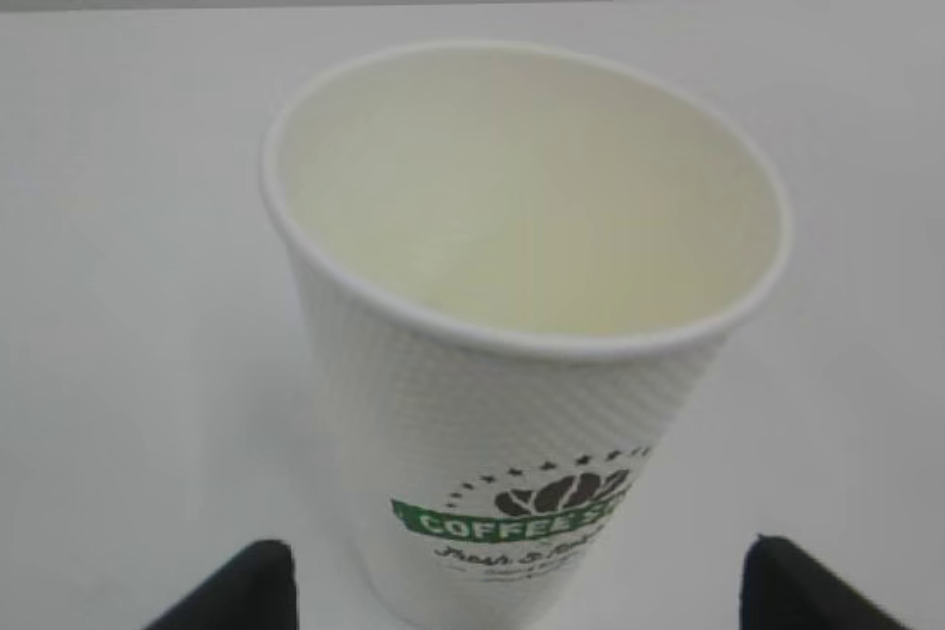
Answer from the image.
I'm wondering whether the paper cup is less wide than 0.044 meters.
Answer: no
Distance of the paper cup from the lens? Roughly is fine.
Answer: ~0.13 meters
